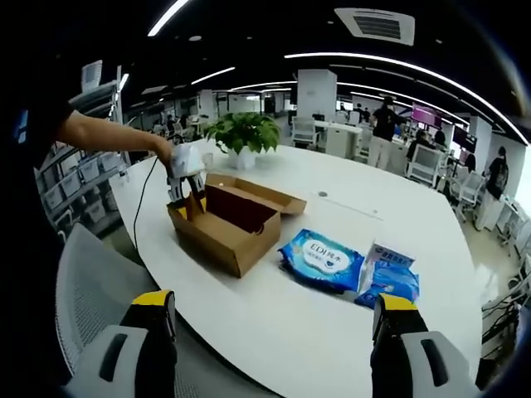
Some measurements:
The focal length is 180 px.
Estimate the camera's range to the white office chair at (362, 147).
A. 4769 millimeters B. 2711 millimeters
B

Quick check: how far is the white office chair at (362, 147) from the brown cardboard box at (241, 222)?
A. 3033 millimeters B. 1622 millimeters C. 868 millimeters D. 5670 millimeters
A

